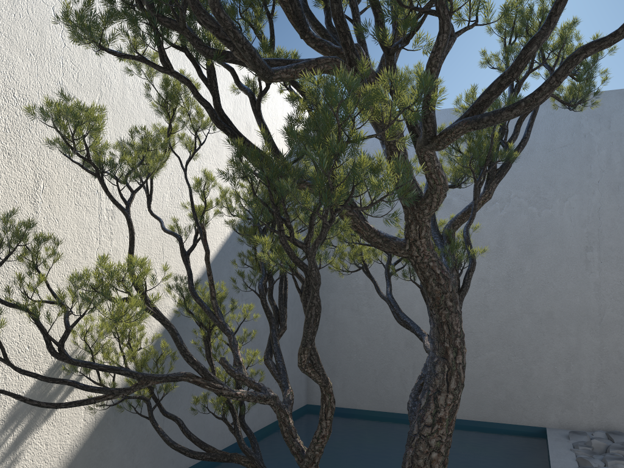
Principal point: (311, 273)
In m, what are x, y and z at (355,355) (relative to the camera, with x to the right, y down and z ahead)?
(0.41, 0.78, 5.09)

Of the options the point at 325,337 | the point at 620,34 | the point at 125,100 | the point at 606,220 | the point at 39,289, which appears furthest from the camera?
the point at 325,337

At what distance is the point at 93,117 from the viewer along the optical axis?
1.58 m

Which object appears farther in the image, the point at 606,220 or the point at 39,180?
the point at 606,220

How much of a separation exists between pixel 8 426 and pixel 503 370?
12.3 ft

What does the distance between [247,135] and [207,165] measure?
2.14ft

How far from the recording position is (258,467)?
7.60 ft

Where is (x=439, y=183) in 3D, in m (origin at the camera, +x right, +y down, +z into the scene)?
(0.41, -0.29, 1.72)

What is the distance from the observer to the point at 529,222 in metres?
4.55

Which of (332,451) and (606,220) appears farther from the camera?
(606,220)

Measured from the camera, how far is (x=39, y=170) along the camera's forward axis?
2393 millimetres

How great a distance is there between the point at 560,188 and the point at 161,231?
3.25 meters

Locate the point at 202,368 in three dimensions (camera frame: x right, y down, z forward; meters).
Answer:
(-0.39, 0.34, 1.94)

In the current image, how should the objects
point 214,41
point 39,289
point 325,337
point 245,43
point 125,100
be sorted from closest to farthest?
point 245,43, point 214,41, point 39,289, point 125,100, point 325,337

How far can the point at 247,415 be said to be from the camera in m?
4.15

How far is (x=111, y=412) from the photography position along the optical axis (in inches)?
110

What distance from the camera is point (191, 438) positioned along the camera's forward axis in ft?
8.04

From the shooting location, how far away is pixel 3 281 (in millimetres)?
2227

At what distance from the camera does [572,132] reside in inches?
175

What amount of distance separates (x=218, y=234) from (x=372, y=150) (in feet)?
6.55

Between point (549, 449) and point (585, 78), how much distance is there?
268 centimetres

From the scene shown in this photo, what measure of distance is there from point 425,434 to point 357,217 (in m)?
0.81

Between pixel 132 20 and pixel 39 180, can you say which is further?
pixel 39 180
